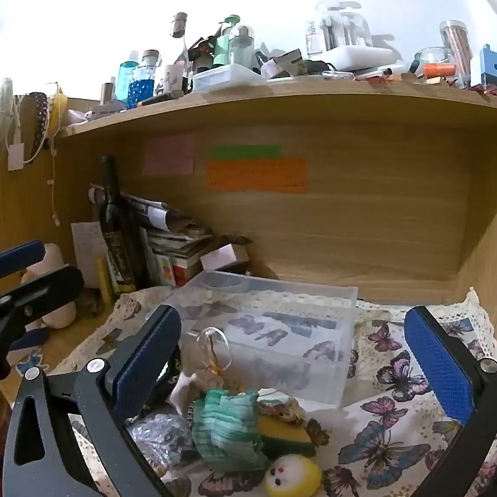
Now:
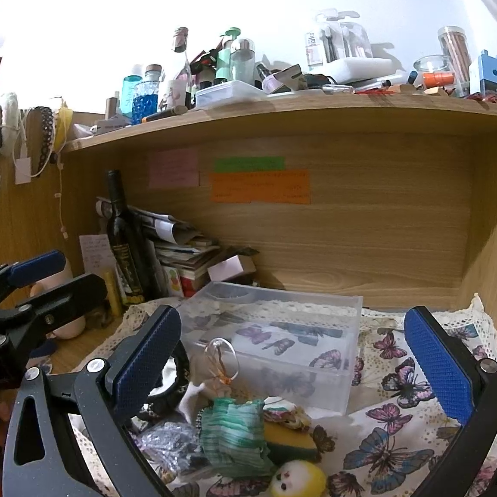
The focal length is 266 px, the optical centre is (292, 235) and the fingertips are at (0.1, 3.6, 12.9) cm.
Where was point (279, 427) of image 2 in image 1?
[273, 420]
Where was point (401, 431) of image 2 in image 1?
[397, 425]
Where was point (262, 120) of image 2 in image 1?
[260, 106]
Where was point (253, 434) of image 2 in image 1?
[246, 427]
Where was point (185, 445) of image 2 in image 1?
[176, 438]
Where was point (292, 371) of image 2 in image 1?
[285, 363]
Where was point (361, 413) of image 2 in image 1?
[356, 406]
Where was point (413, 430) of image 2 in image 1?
[409, 424]
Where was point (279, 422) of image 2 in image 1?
[273, 415]
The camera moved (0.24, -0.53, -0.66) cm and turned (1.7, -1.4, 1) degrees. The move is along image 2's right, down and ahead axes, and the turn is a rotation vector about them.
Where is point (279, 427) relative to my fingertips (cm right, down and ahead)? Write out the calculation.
Match in image 1: (273, 420)
Lens distortion: too large to triangulate
Estimated depth ~ 20.0 cm
Right of the camera ~ -1.2 cm
Down from the camera ~ 17.9 cm
Offset = (right, down, depth) - fingertips = (-1.2, 17.9, 20.0) - (0.1, 3.6, 12.9) = (-1.3, 14.3, 7.1) cm
Between the fingers? no
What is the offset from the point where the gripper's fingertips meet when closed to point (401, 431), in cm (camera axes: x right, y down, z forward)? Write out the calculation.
Match in image 1: (397, 425)
Lens distortion: too large to triangulate
Estimated depth ~ 21.1 cm
Right of the camera ~ 11.8 cm
Down from the camera ~ 21.2 cm
Offset = (right, down, depth) - fingertips = (11.8, 21.2, 21.1) - (0.1, 3.6, 12.9) = (11.7, 17.6, 8.2) cm
Between the fingers? no
